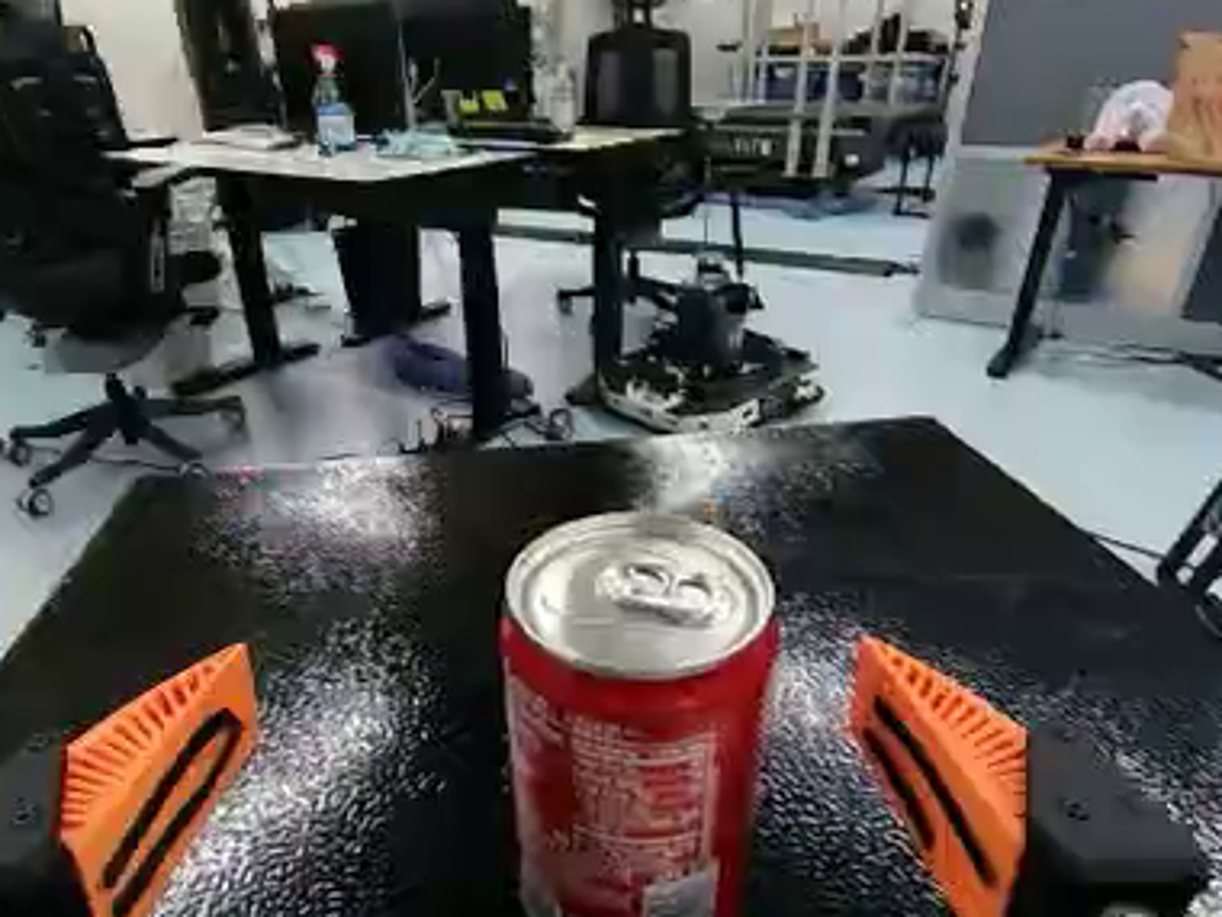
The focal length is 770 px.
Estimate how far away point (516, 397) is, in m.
2.419
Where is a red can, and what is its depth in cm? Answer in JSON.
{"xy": [635, 616], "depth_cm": 14.9}
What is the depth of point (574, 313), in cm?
335.7
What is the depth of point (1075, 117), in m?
2.725
